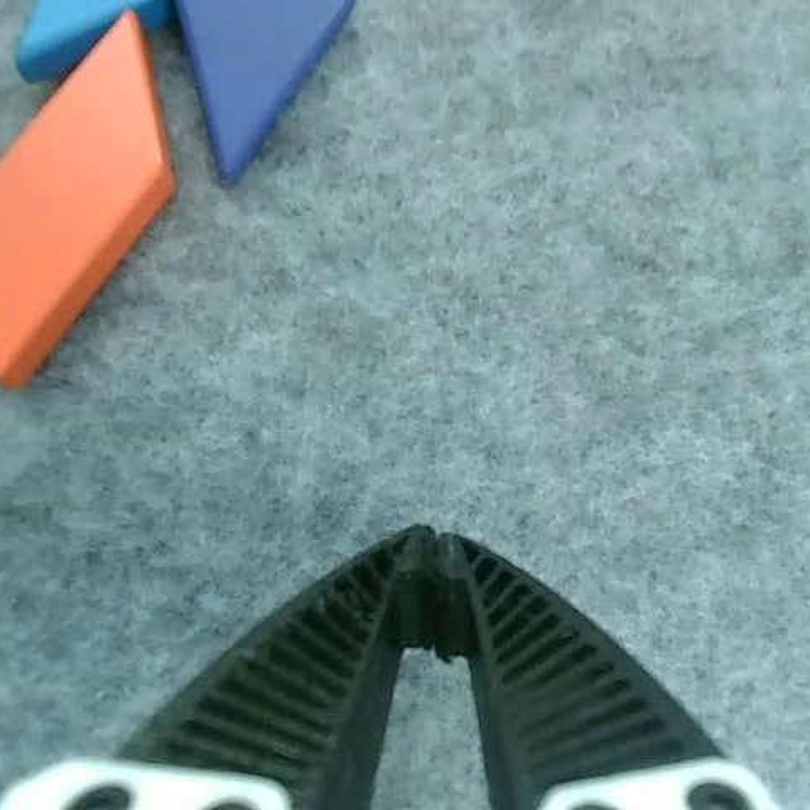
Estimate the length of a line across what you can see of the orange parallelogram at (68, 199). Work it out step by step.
Physical size ≈ 2.8 cm
Edge pixels: (7, 152), (131, 247)
Apparent size = √((131 - 7)² + (247 - 152)²) = 156 px
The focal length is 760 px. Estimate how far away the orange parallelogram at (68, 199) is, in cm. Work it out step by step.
Distance = focal length · physical size / apparent size = 760 · 2.8 / 156 = 13.6 cm
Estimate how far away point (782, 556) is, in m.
0.143
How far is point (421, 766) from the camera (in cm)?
13.0
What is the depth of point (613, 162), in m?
0.155
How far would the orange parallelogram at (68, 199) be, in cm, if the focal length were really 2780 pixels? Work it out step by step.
Distance = focal length · physical size / apparent size = 2780 · 2.8 / 156 = 49.9 cm
